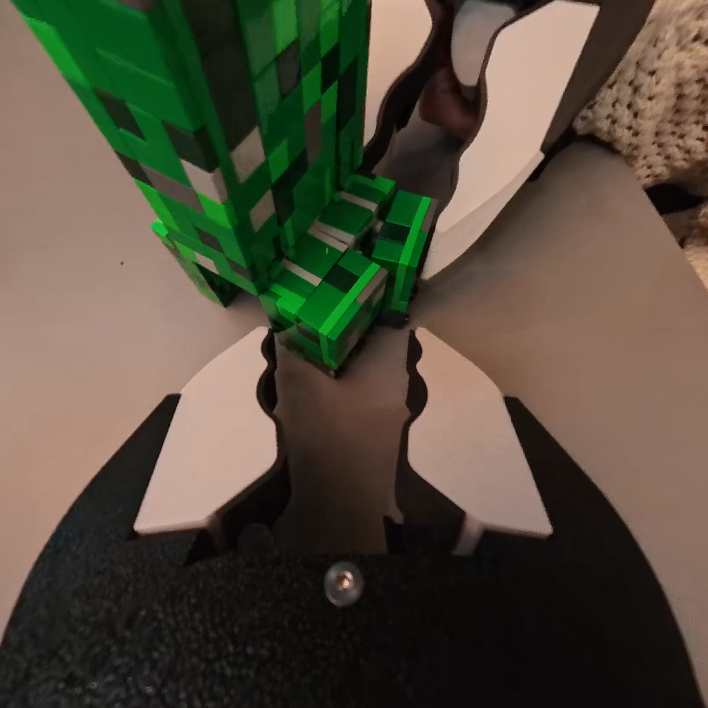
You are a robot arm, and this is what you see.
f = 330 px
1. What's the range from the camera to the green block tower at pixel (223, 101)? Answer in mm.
~59 mm
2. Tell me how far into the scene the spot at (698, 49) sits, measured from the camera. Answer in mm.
~166 mm
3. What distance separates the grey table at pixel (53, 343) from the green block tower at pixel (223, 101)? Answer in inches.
~6.0 in
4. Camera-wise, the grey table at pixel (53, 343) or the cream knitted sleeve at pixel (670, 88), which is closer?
The grey table
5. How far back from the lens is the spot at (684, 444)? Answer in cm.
~15.1 cm
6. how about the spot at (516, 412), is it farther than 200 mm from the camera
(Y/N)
N
